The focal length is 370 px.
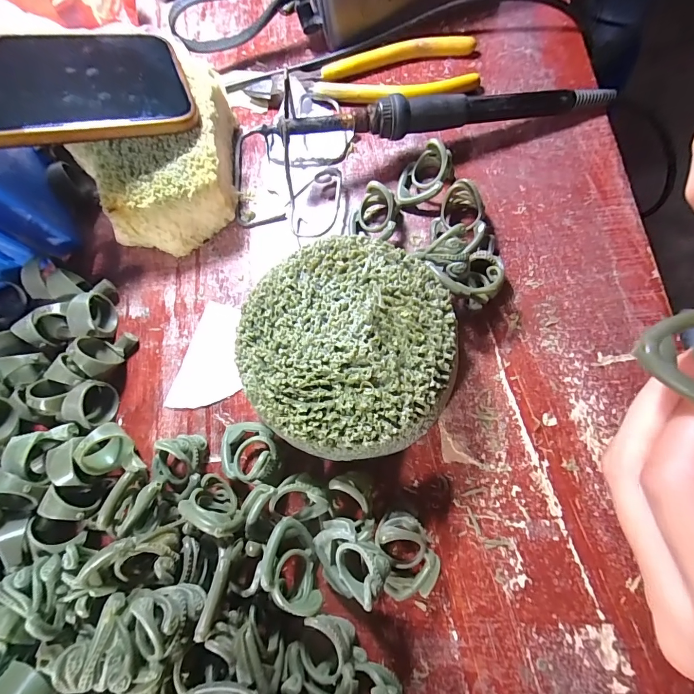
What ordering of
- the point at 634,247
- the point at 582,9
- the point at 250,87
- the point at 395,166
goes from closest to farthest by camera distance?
the point at 634,247 < the point at 395,166 < the point at 250,87 < the point at 582,9

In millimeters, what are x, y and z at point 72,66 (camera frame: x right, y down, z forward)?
(-147, -150, 197)

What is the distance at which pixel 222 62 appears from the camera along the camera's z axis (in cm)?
28.2

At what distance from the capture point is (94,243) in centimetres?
25.2

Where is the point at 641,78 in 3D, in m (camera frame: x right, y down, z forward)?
(0.874, -0.796, 1.094)

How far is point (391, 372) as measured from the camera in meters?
0.16

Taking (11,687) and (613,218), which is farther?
(613,218)

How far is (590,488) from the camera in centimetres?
17.4

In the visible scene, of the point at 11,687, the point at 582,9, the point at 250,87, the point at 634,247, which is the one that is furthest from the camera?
the point at 582,9

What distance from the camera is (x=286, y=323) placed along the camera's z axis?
0.17 m

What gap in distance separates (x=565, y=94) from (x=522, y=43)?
0.07m

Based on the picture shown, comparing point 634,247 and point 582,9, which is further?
point 582,9

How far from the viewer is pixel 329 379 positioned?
16.0 cm

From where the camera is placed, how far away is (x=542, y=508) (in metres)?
0.17

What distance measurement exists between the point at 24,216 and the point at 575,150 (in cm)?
32.9

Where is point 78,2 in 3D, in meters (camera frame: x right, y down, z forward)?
(-0.170, -0.218, 0.233)

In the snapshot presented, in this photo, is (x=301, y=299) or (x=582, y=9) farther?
(x=582, y=9)

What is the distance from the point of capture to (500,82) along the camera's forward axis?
24.5 centimetres

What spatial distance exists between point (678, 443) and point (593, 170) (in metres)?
0.19

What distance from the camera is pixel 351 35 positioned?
0.26m

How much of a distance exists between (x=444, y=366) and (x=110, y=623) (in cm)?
16.8

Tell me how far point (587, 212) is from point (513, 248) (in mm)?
48

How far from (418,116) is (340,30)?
0.11 metres
